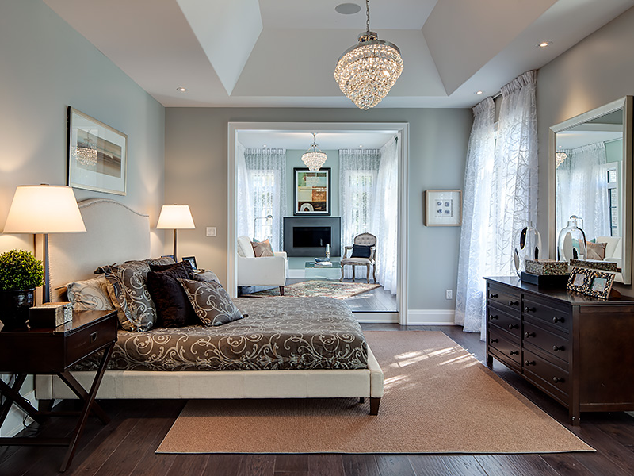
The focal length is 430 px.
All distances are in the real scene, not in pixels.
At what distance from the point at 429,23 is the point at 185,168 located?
3.00 meters

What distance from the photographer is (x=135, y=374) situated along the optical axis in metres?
2.61

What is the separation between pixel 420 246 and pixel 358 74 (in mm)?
2708

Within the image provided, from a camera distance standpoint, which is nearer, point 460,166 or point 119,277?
point 119,277

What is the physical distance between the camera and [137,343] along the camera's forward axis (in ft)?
8.62

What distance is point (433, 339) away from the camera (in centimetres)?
453

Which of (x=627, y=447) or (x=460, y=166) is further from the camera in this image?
(x=460, y=166)

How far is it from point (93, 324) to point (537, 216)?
3.59m

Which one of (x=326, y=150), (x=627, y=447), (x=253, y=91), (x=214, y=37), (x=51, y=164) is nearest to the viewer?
(x=627, y=447)

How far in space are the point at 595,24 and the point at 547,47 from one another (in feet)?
1.28

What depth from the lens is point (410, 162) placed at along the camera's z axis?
5.11m

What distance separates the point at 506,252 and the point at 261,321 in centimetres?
254

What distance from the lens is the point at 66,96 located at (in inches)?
115

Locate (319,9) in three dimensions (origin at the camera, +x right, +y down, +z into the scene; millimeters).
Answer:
(24, -2055, 3868)

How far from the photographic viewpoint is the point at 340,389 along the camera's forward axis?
2.64 meters

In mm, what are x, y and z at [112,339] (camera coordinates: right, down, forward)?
(-1193, 588, 2486)

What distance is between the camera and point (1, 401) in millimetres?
2359

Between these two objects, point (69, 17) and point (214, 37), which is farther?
point (214, 37)

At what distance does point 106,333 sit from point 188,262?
114cm

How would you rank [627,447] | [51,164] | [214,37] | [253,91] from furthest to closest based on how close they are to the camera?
1. [253,91]
2. [214,37]
3. [51,164]
4. [627,447]

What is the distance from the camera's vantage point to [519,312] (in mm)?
3236

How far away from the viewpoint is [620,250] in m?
2.83

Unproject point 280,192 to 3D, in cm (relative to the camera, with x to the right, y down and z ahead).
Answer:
(-77, -95, 896)
